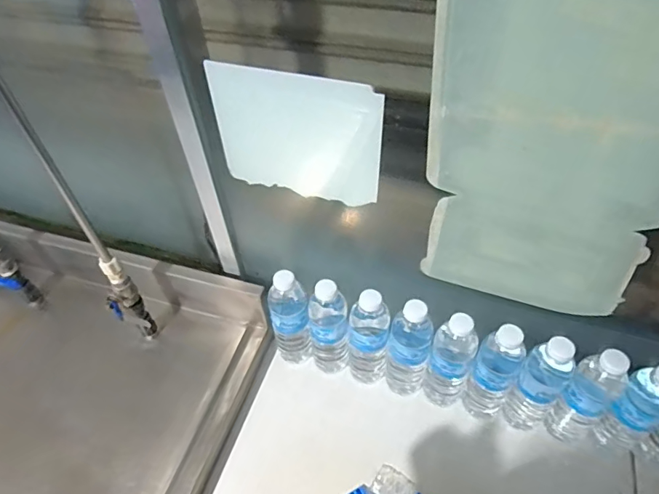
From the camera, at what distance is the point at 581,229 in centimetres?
50.6

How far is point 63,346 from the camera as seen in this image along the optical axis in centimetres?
81.7

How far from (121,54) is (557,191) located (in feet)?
2.43

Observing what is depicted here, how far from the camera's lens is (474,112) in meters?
0.45

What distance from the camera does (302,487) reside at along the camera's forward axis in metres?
0.68

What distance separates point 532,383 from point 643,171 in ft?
1.06

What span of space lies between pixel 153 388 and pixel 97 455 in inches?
4.59

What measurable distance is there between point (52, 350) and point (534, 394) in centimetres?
77.3

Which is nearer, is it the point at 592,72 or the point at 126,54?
the point at 592,72

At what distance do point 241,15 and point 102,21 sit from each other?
0.26 metres

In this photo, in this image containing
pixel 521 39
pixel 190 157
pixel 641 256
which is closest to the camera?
pixel 521 39

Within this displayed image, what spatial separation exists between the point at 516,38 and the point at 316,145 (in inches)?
9.44

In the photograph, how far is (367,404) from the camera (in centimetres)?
76.6

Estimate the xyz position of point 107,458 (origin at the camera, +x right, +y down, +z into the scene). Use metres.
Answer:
(-0.324, 0.308, 0.690)

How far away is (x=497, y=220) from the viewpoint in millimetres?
539

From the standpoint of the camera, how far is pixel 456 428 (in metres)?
0.72

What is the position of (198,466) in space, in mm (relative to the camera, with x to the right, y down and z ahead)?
(-183, 309, 666)

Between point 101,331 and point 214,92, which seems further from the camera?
point 101,331

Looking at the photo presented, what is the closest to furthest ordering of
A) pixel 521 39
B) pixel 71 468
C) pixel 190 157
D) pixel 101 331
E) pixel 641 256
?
pixel 521 39
pixel 641 256
pixel 190 157
pixel 71 468
pixel 101 331

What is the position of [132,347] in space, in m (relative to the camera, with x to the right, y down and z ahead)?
(-0.330, 0.169, 0.795)

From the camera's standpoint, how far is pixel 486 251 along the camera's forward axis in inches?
22.94

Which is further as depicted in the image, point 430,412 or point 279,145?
point 430,412

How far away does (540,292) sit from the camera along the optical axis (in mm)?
612
